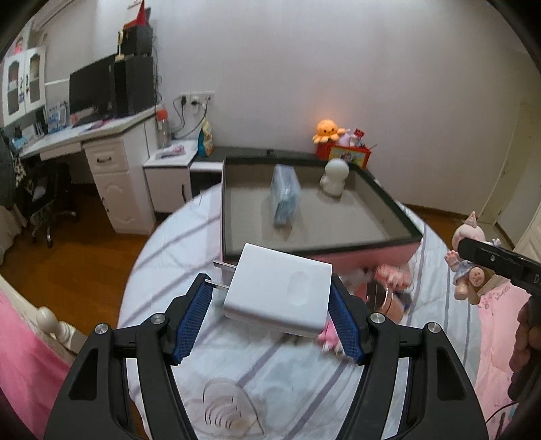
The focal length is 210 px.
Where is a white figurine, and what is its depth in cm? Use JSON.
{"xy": [335, 176], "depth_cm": 36.3}
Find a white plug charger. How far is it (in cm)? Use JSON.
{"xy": [278, 291], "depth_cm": 9.3}
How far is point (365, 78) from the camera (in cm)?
102.3
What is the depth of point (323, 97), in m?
1.139
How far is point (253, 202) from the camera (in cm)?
34.3
